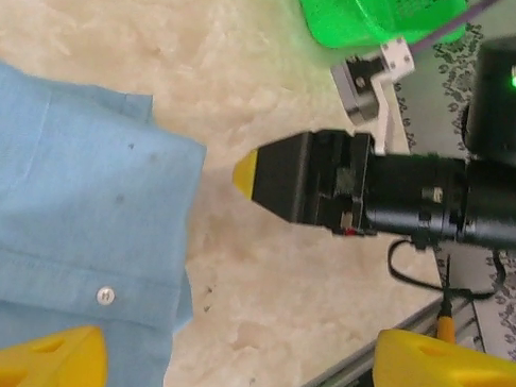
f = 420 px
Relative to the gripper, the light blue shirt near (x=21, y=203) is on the left.
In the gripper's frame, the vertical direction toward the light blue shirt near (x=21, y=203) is down.
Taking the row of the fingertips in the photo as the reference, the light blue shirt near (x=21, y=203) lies above it.
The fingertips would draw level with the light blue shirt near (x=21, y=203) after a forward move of 165 millimetres.
